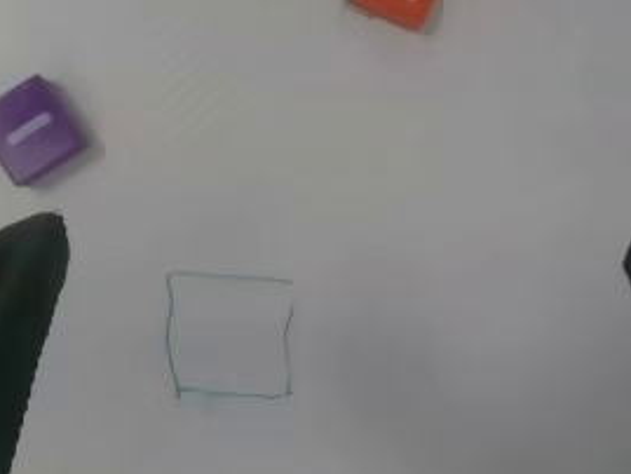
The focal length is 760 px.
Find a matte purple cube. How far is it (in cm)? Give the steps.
Location: (24, 125)
Edges: (7, 92), (58, 168)
Span in the image = sqrt((58 - 7)^2 + (168 - 92)^2) = 92 px
Physical span: about 3.2 cm
Distance from the camera = focal length * physical span / span in the image = 760 * 3.2 / 92 = 26.4 cm
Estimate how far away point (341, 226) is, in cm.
30.2
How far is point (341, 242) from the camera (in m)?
0.30
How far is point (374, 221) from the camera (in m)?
0.30
